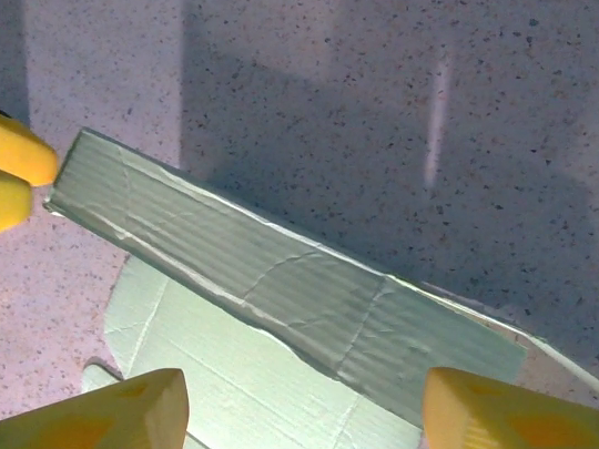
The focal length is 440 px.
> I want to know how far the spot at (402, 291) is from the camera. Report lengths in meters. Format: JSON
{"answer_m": 0.130}
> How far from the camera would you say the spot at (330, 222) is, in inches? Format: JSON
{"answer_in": 9.8}
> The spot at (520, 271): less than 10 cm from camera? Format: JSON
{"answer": false}
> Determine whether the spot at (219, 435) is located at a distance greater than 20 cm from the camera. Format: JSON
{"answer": true}
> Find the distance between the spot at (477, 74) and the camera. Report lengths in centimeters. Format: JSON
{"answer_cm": 22.8}
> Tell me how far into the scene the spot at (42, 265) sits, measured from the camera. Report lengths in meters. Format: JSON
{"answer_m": 0.324}
